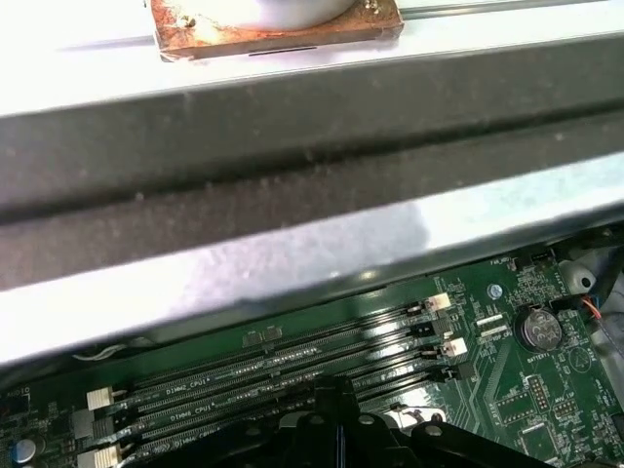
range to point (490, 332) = 190 mm
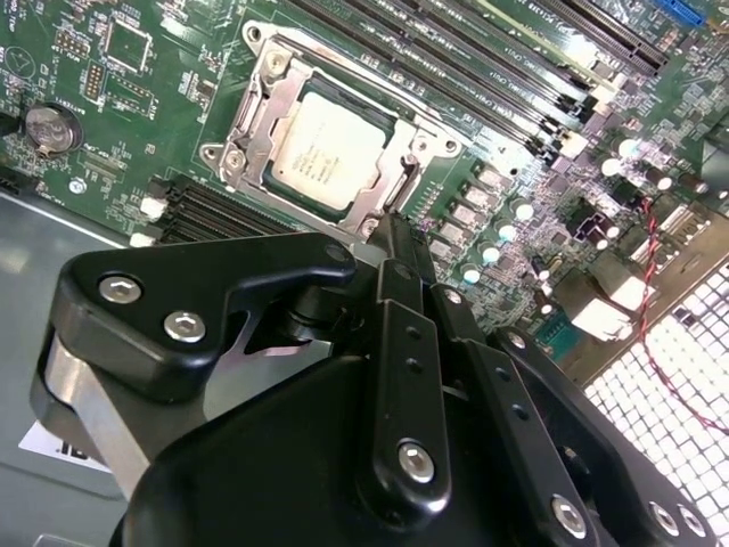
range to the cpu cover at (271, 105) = 188 mm
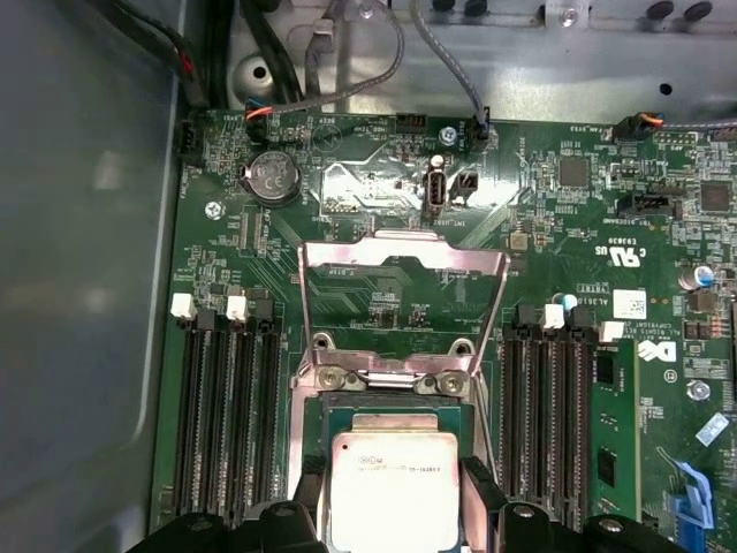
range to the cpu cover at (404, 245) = 128 mm
